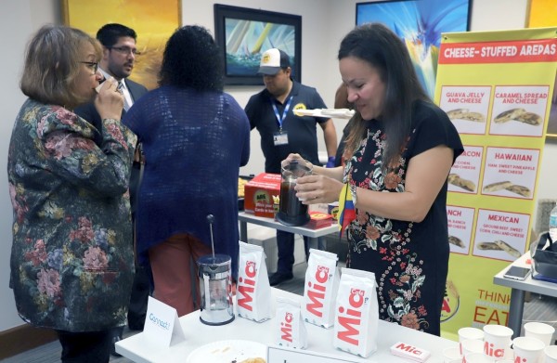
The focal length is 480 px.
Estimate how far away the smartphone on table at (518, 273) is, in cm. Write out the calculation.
Edges: (505, 271), (528, 275)
True span ~ 8.6 cm
Span in the image = sqrt((528 - 505)**2 + (275 - 271)**2) = 23 px
Depth = focal length * true span / span in the image = 480 * 8.6 / 23 = 179.5 cm
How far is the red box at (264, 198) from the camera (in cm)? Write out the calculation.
Edges: (262, 172), (262, 216)
True span ~ 24.1 cm
Span in the image = 216 - 172 = 44 px
Depth = focal length * true span / span in the image = 480 * 24.1 / 44 = 262.9 cm
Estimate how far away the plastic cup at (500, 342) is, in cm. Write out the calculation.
Edges: (498, 324), (498, 359)
True span ~ 6.7 cm
Span in the image = 359 - 324 = 35 px
Depth = focal length * true span / span in the image = 480 * 6.7 / 35 = 91.9 cm
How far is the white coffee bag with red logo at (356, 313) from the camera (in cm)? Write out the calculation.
Edges: (360, 270), (353, 354)
True span ~ 18.2 cm
Span in the image = sqrt((360 - 353)**2 + (354 - 270)**2) = 84 px
Depth = focal length * true span / span in the image = 480 * 18.2 / 84 = 104.0 cm
